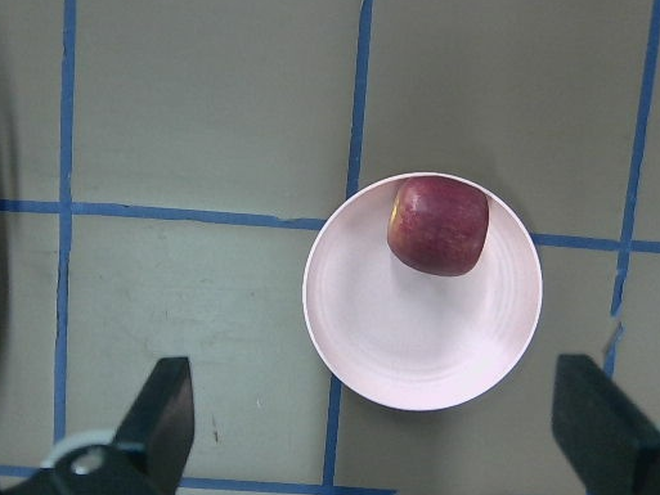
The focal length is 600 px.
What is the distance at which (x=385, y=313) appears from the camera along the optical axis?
1.709ft

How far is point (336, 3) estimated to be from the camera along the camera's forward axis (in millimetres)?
488

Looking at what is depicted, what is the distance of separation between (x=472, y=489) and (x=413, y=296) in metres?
0.19

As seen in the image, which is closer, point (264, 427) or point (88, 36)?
point (88, 36)

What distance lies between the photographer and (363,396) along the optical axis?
1.771 feet

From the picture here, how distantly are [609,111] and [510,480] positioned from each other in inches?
13.34

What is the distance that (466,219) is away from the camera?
43.5cm

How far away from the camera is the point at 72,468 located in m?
0.10

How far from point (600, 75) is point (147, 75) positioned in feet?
1.24

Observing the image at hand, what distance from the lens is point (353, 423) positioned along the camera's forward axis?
544 mm

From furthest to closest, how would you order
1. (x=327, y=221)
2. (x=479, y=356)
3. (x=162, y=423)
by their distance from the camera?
(x=479, y=356)
(x=327, y=221)
(x=162, y=423)

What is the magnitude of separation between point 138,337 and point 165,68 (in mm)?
231

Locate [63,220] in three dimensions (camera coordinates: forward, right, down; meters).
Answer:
(0.510, -0.226, -0.023)

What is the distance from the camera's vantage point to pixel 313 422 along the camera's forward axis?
543 mm

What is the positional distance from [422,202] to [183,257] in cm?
21.3

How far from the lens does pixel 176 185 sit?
50.8cm

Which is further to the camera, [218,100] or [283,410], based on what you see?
[283,410]

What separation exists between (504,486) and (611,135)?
1.072 feet

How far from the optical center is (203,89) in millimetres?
496

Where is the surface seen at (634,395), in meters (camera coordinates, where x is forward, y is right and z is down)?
(0.545, 0.274, 0.133)

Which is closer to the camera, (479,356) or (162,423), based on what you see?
(162,423)

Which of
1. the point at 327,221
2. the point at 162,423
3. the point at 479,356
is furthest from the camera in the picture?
the point at 479,356

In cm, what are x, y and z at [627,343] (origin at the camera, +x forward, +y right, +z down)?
(53.7, 26.4, 8.6)
